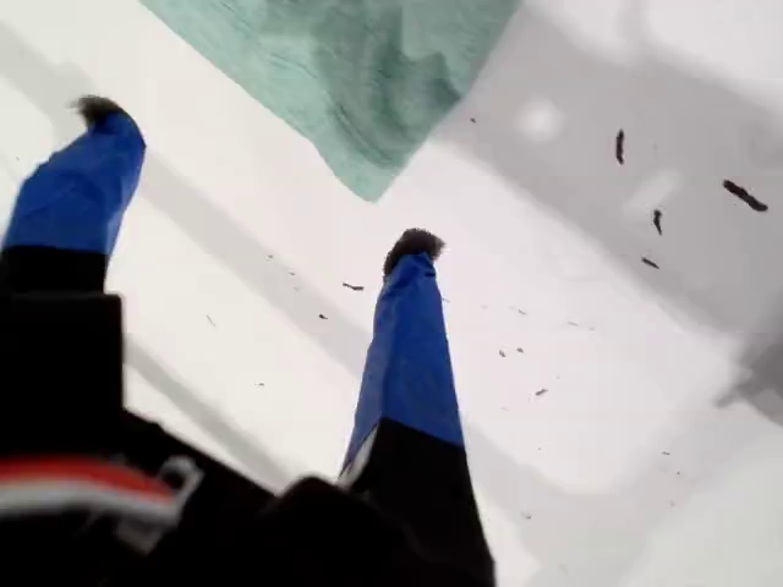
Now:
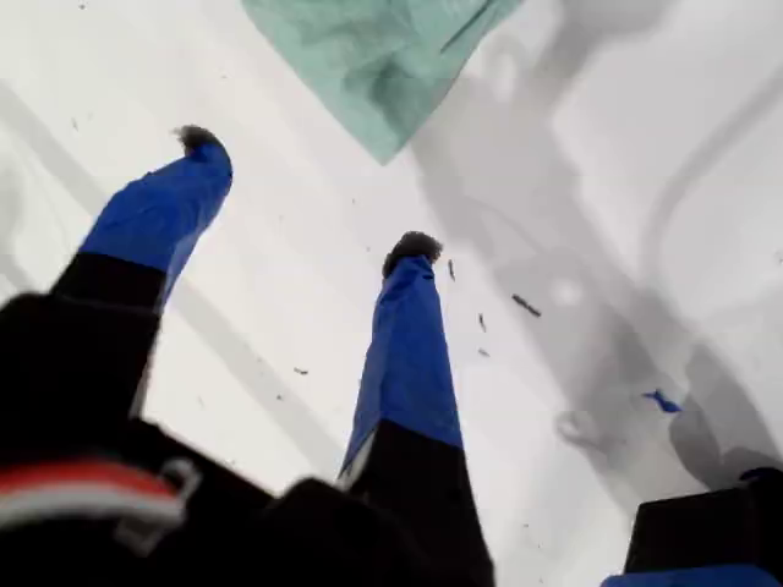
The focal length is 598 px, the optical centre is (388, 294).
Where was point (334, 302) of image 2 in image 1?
[409, 218]
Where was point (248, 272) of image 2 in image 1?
[273, 180]
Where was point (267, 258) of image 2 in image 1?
[300, 160]
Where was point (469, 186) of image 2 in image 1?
[655, 26]
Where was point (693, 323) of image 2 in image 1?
out of view
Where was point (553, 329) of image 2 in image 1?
[771, 244]
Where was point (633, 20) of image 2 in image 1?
out of view
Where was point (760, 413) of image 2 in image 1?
out of view
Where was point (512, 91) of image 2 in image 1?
out of view
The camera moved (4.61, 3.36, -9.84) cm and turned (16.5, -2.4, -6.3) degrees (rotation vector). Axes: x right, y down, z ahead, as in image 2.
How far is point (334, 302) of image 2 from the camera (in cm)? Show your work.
In image 1: (409, 218)
Lens distortion: small
Without the rotation = (409, 218) rotated by (-16.5, 2.4, 6.3) degrees = (433, 395)
Disparity in x = 433 − 334 = 99 px
Pixels from centre = 433 − 388 = 45 px
Depth = (focal length × move right − pixels from centre × move ahead) / disparity = (598 × 4.61 − 45 × (-9.84)) / 99 = (2756.78 − (-442.8)) / 99 = 3199.58 / 99 = 32.3 cm
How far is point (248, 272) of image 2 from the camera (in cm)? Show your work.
In image 1: (273, 180)
Lens distortion: small
Without the rotation = (273, 180) rotated by (-16.5, 2.4, 6.3) degrees = (304, 343)
Disparity in y = 343 − 272 = 71 px
Pixels from centre = 343 − 294 = 49 px
Depth = (focal length × move down − pixels from centre × move ahead) / disparity = (598 × 3.36 − 49 × (-9.84)) / 71 = (2009.28 − (-482.16)) / 71 = 2491.44 / 71 = 35.1 cm
